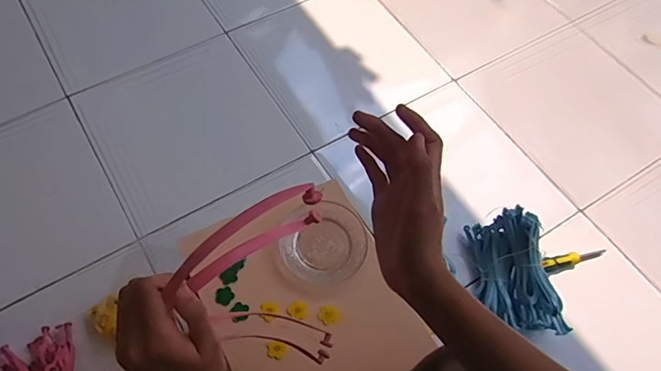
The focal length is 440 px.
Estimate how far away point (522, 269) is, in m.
0.732
